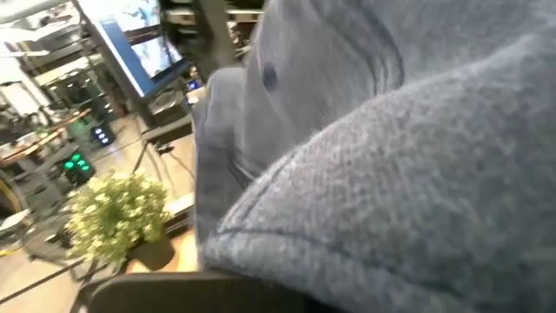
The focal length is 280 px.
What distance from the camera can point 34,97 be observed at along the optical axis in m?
4.77

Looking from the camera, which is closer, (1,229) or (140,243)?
(140,243)

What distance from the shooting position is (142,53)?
105.6 cm

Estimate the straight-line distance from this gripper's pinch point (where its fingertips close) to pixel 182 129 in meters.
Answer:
1.03

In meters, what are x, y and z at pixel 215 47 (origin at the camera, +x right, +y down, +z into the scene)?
(-0.058, -0.100, 0.250)

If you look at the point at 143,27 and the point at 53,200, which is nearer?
the point at 143,27

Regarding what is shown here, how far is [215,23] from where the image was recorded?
0.782ft

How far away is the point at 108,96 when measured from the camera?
17.793 ft

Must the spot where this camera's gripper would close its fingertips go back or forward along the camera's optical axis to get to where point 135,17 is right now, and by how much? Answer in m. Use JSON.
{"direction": "forward", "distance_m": 0.980}

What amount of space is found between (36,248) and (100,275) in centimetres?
52.5

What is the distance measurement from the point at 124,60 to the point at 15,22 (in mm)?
5600

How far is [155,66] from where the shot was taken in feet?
3.65

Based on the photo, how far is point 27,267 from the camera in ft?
9.29

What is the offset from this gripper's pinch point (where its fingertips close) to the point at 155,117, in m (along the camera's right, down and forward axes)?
(-0.487, -0.178, 0.957)

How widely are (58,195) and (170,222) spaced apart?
4.59 meters

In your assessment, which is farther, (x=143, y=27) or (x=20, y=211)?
(x=20, y=211)

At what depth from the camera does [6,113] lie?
4345 mm

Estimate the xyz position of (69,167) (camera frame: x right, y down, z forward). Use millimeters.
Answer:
(-3438, 125, 4547)

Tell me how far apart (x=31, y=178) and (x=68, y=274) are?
245.2cm

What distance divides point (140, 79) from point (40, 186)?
4335 millimetres

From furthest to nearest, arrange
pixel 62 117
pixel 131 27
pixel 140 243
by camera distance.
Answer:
pixel 62 117 > pixel 131 27 > pixel 140 243

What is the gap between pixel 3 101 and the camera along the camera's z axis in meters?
4.35

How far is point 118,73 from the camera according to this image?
3.064 ft

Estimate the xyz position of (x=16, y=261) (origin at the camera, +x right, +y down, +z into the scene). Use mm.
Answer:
(-2882, 1107, 3040)

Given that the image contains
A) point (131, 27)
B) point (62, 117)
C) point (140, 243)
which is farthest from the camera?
point (62, 117)

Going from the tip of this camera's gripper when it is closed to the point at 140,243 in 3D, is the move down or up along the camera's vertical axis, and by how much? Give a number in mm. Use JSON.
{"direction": "down", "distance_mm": 138}

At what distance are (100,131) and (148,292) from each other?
20.813 ft
